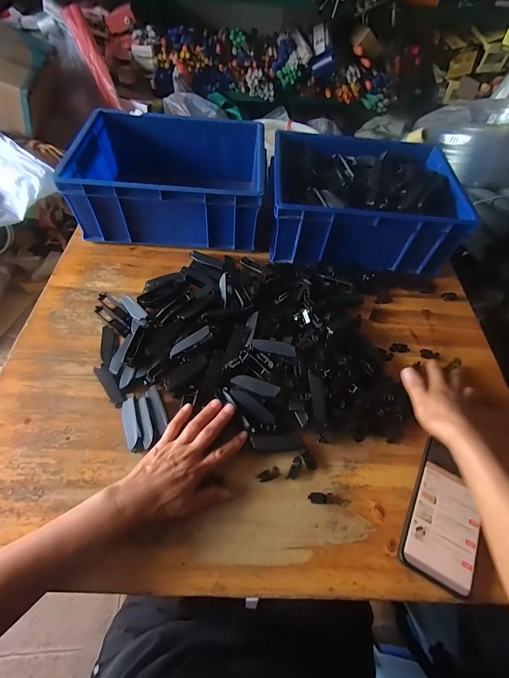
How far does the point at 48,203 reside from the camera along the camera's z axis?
1256mm

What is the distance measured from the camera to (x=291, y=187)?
564mm

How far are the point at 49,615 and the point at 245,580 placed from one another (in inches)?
33.40

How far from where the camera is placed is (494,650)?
46.9 cm

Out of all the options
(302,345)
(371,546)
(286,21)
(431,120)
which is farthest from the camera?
(286,21)

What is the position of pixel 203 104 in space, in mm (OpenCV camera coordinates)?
(-248, -1142, 1585)

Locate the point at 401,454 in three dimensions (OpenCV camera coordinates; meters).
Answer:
(0.194, 0.153, 0.431)

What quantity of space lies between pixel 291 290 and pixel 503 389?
13.62 inches

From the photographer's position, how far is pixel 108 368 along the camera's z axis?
45.6 centimetres

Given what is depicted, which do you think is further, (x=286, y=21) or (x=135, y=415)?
(x=286, y=21)

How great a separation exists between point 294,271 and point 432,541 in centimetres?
42.8

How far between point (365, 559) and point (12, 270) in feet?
4.559

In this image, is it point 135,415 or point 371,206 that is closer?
point 135,415

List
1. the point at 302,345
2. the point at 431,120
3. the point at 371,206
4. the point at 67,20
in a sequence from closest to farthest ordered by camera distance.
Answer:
the point at 302,345 → the point at 371,206 → the point at 431,120 → the point at 67,20

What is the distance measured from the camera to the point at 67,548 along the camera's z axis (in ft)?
0.998

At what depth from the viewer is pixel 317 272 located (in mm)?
589

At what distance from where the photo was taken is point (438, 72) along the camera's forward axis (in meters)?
1.576

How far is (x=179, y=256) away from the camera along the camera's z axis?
1.979 feet

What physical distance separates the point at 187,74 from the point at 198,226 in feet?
4.643

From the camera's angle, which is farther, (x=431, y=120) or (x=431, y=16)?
(x=431, y=16)

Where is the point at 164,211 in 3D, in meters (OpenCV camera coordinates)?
(-0.155, -0.220, 0.563)

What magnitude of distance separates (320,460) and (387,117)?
1961mm

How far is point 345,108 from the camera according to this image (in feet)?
5.611
